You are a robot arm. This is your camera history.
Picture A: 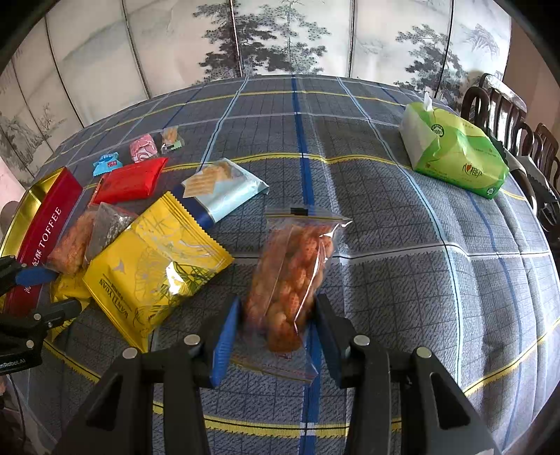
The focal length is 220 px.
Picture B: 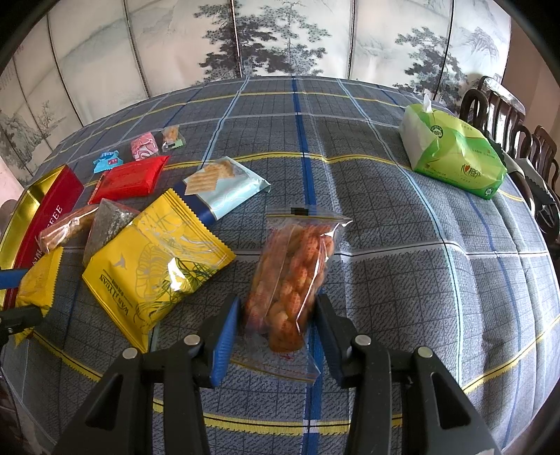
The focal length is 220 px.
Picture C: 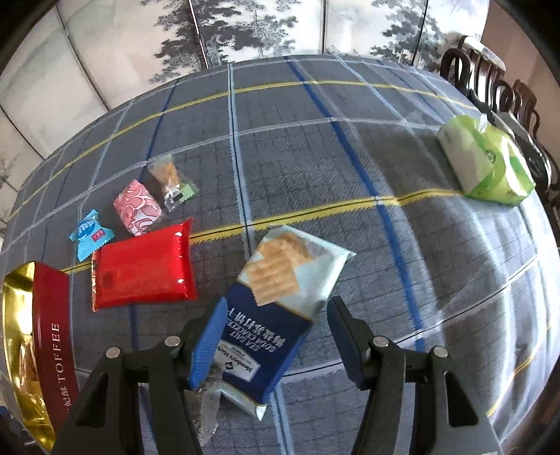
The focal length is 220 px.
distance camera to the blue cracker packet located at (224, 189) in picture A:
16cm
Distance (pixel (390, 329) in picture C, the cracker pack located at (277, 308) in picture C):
8cm
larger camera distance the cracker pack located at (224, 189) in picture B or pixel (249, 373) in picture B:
The cracker pack located at (224, 189) in picture B
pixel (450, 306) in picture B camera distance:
10cm
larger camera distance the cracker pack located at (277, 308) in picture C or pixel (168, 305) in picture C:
Pixel (168, 305) in picture C
